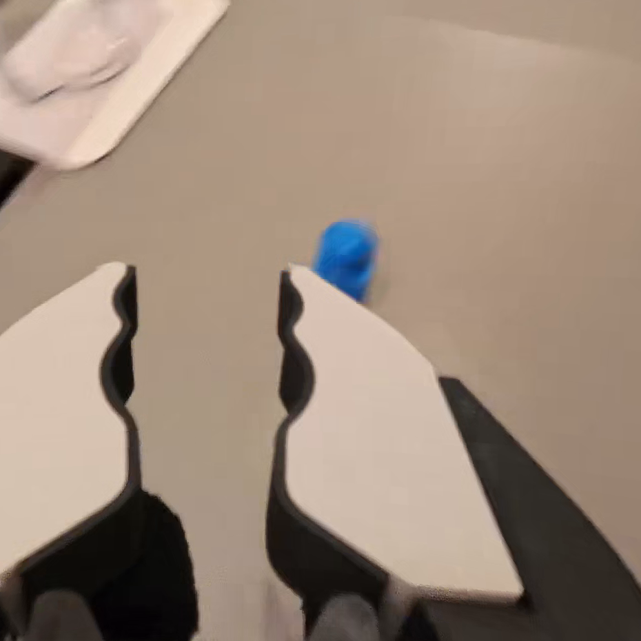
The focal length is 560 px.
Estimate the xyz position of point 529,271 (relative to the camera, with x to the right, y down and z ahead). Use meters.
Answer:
(0.117, -0.029, 0.360)

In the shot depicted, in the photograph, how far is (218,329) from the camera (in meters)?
0.34

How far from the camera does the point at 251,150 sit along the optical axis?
40.9 centimetres

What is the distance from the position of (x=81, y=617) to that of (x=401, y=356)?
6.6cm

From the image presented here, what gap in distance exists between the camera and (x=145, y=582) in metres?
0.28

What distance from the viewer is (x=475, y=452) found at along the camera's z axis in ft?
0.28

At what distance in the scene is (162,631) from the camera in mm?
269

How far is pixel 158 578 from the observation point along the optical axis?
0.28m

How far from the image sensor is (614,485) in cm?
30.5

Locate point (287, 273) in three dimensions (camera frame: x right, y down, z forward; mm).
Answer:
(-9, -10, 123)

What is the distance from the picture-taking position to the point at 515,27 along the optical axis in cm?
45.7

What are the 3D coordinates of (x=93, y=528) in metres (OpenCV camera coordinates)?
(-0.028, 0.025, 0.064)

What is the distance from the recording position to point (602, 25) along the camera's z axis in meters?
0.45
